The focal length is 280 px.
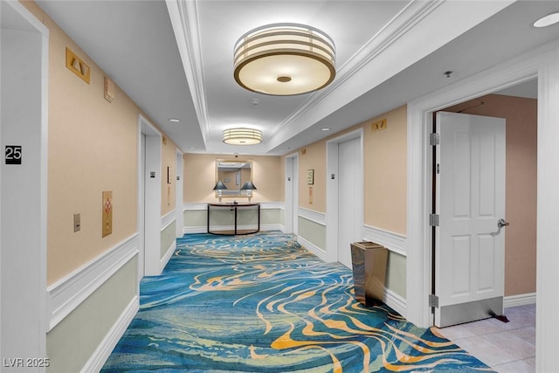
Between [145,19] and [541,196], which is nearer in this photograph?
[145,19]

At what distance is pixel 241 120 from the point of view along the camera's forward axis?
5.34 metres

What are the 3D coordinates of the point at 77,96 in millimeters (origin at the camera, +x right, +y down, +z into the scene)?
(-1305, -580, 1829)

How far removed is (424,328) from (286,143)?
4.19 meters

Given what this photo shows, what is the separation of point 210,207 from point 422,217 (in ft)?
20.3

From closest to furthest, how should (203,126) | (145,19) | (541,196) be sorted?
(145,19), (541,196), (203,126)

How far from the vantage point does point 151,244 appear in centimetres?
437

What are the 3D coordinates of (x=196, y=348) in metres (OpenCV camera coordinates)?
(-0.71, 1.39, 2.42)

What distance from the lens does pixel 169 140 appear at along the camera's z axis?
5207mm

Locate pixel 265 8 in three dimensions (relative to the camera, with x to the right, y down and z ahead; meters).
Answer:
(-0.10, -1.25, 1.99)

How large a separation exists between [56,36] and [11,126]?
58 cm

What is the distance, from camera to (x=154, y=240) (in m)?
4.37

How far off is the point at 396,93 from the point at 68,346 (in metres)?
3.18

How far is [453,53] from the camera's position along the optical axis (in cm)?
189

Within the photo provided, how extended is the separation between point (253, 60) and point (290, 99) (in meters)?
2.01

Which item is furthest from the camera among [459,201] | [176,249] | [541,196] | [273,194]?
[273,194]

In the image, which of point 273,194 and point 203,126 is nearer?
point 203,126

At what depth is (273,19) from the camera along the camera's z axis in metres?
2.14

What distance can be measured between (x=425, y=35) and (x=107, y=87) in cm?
240

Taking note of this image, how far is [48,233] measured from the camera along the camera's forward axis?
1.52 meters

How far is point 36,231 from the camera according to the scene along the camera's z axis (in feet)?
4.69

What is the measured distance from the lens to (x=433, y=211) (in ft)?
9.30

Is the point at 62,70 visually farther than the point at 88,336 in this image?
No
